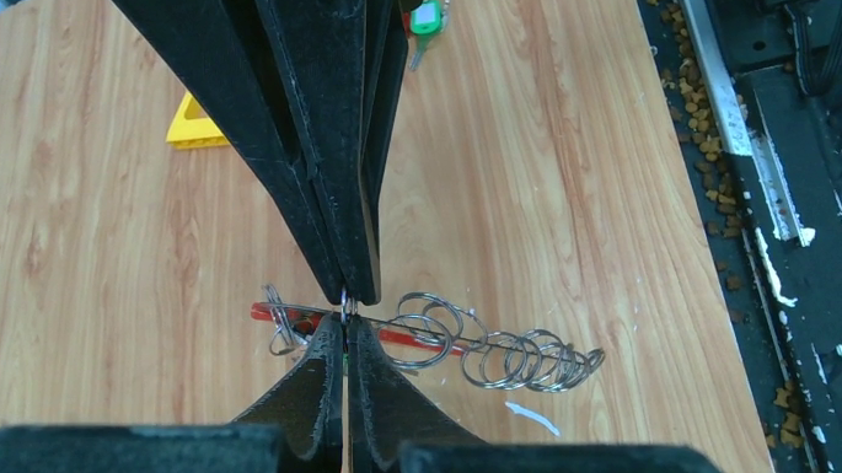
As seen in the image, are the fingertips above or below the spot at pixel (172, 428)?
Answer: The fingertips appear above the spot at pixel (172, 428) in the image.
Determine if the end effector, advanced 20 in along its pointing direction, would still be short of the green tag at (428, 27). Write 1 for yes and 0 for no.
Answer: 0
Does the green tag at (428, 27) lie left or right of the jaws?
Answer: The answer is right.
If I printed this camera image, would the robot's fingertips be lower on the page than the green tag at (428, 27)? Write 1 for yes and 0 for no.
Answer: 1.
